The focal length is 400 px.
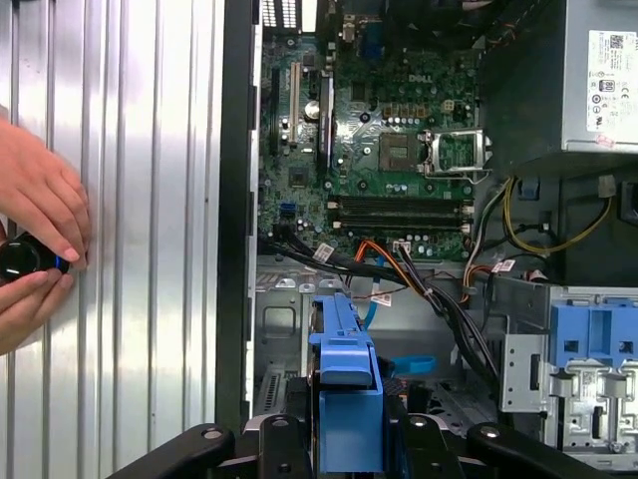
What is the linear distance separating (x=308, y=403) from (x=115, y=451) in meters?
0.430

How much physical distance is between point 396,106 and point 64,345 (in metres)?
0.464

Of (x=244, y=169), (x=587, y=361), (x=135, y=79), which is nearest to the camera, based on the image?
(x=244, y=169)

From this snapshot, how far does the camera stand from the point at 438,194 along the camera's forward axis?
44.2 centimetres

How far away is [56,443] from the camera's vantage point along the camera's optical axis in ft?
1.474

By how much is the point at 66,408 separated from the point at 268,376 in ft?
0.781

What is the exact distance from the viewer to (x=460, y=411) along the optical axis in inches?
15.20

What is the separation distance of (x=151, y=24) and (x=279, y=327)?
14.70 inches

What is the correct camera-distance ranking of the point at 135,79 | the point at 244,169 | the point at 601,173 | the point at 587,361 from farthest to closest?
the point at 135,79
the point at 601,173
the point at 587,361
the point at 244,169

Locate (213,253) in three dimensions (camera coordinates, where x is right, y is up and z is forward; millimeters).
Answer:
(-117, -11, 450)

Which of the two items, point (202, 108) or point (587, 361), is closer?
point (587, 361)

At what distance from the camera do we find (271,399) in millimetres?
375

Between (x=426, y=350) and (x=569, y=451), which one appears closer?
(x=569, y=451)

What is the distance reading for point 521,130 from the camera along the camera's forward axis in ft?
1.179

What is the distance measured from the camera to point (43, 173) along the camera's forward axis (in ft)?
1.322

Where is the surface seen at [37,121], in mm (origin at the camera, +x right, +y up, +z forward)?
(-315, 138, 442)

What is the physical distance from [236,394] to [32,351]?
31.6 centimetres

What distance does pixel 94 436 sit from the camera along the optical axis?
451mm

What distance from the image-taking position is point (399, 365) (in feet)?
0.903

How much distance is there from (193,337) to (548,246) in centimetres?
42.0

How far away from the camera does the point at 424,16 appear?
342 millimetres

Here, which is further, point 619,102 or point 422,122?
point 422,122

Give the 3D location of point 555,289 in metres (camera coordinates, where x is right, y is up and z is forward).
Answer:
(0.184, -0.035, 0.302)
